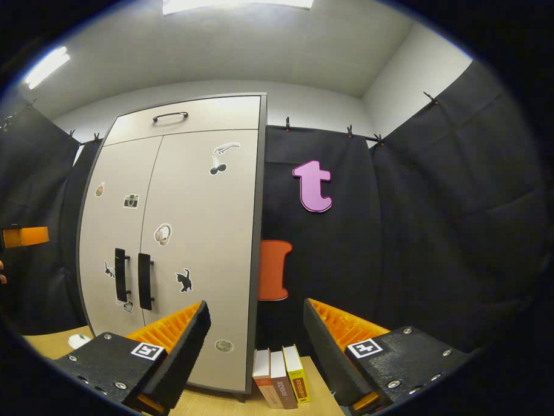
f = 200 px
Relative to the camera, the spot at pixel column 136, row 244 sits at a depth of 35.7cm.
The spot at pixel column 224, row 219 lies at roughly 38.2cm from the camera.
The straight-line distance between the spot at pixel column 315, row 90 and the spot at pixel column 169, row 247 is 236.7cm.
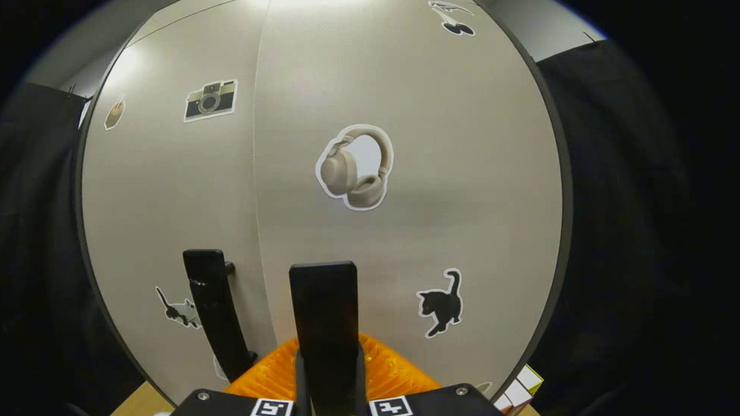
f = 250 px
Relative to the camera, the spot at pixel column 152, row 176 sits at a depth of 14.6cm.
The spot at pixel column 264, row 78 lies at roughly 13.7cm from the camera.
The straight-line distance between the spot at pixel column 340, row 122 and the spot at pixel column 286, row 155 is 4.2cm.
